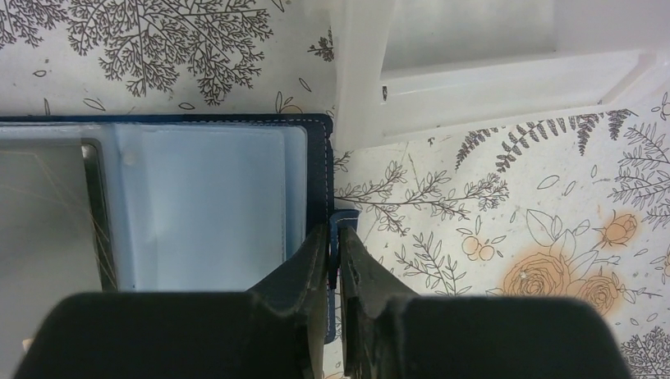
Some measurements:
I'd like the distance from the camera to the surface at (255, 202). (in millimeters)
152 millimetres.

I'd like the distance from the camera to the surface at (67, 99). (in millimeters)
129 millimetres.

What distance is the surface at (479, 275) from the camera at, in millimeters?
177 millimetres.

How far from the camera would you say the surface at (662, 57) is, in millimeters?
115 millimetres.

